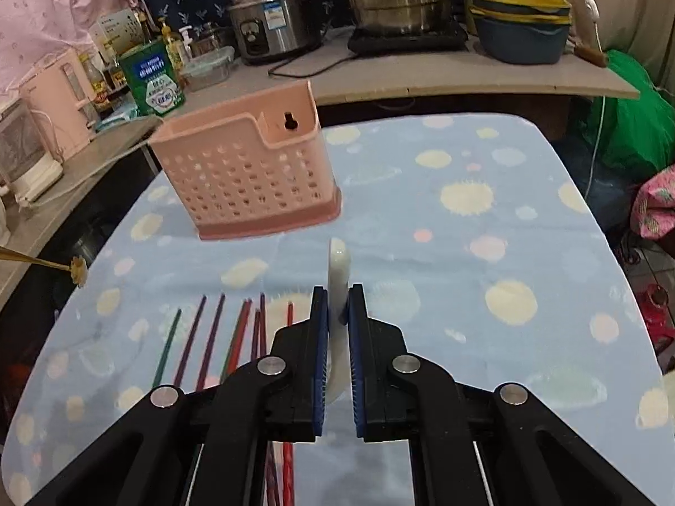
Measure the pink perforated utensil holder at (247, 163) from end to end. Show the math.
Actual size ≈ 16.0 cm
Edges: (226, 102), (263, 235)
Size in the image = √((263 − 226)² + (235 − 102)²) = 138 px
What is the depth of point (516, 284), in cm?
27.1
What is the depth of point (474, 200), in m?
0.363
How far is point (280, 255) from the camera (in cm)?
36.3
